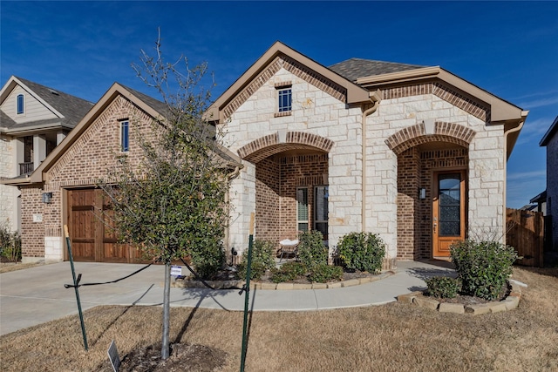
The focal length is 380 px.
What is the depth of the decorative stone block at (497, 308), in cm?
595.7
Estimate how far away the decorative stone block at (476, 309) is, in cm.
581.1
